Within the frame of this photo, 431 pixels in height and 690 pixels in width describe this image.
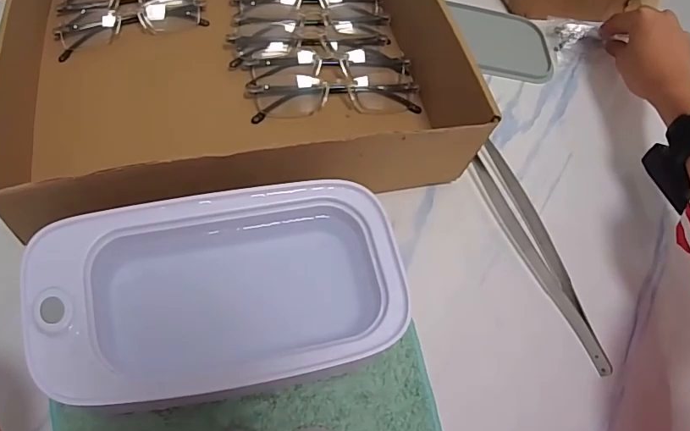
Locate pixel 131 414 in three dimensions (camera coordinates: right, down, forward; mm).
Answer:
(-133, 125, 288)

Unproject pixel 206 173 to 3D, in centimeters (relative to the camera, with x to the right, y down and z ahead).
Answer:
(-7.7, -2.2, 28.0)

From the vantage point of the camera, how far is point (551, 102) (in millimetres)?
455

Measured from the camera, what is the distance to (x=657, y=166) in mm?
401

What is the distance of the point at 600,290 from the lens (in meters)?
0.37

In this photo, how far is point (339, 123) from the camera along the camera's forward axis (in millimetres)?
396

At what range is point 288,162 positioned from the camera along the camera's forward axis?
29.4cm

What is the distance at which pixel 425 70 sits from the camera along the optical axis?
0.40 meters

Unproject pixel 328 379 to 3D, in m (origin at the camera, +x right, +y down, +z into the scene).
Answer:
(-0.011, 0.104, 0.319)

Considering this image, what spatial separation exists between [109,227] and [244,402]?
13.4cm

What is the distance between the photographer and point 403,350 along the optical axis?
33.4 cm

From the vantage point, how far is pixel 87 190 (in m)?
0.26

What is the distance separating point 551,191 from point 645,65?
0.15 meters

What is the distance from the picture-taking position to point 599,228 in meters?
0.41
